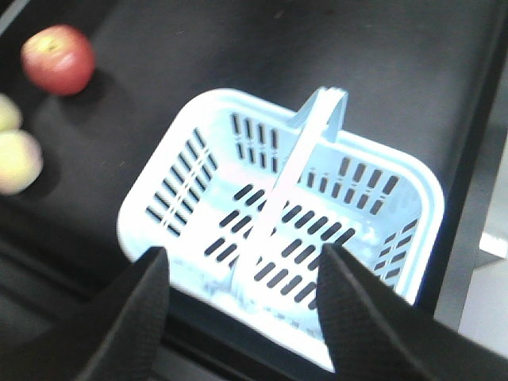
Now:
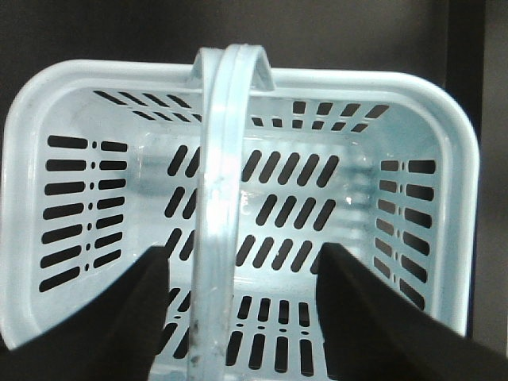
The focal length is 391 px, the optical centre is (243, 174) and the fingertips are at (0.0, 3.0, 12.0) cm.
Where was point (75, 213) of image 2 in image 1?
[179, 182]
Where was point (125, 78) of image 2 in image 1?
[255, 111]
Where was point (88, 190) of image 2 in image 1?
[190, 175]
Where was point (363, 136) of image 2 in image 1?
[377, 220]
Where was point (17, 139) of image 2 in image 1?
[183, 118]
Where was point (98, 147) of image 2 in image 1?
[207, 154]
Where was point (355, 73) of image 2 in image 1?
[387, 148]
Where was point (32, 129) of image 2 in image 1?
[192, 118]
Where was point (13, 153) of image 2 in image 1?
[177, 124]
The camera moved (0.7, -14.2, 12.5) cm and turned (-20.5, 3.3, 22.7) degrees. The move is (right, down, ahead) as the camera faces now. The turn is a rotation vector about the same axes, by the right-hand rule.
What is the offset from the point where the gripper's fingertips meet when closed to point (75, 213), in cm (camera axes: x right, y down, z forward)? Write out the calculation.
In image 1: (179, 182)
Lens distortion: small
With the camera's turn undone = (179, 182) rotated by (20.5, -3.3, -22.7) degrees = (132, 71)
Shift in y = 71 - 213 = -142 px
Pixels from centre = 71 - 174 = -103 px
Depth = (focal length × move down - pixels from centre × move ahead) / shift = (391 × (-14.2) - (-103) × 12.5) / (-142) = (-5552.2 - (-1287.5)) / (-142) = -4264.7 / (-142) = 30.0 cm
Right of the camera ≈ -12.7 cm
Down from the camera ≈ 2.9 cm
Offset = (right, down, depth) - fingertips = (-12.7, 2.9, 30.0) - (0.0, 3.0, 12.0) = (-12.7, -0.1, 18.0) cm
Would closing now pinch that exact spot? no
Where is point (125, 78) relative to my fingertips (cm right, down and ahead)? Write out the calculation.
In image 1: (255, 111)
Lens distortion: small
With the camera's turn undone = (255, 111) rotated by (20.5, -3.3, -22.7) degrees = (174, -40)
Shift in y = -40 - 78 = -118 px
Pixels from centre = -40 - 174 = -214 px
Depth = (focal length × move down - pixels from centre × move ahead) / shift = (391 × (-14.2) - (-214) × 12.5) / (-118) = (-5552.2 - (-2675)) / (-118) = -2877.2 / (-118) = 24.4 cm
Right of the camera = (x - centre x) × depth / focal length = (125 - 243) × 24.4 / 391 = -7.4 cm
Down from the camera = (y - centre y) × depth / focal length = (78 - 174) × 24.4 / 391 = -6.0 cm
Offset = (right, down, depth) - fingertips = (-7.4, -6.0, 24.4) - (0.0, 3.0, 12.0) = (-7.4, -9.0, 12.4) cm
Would closing now pinch that exact spot? no
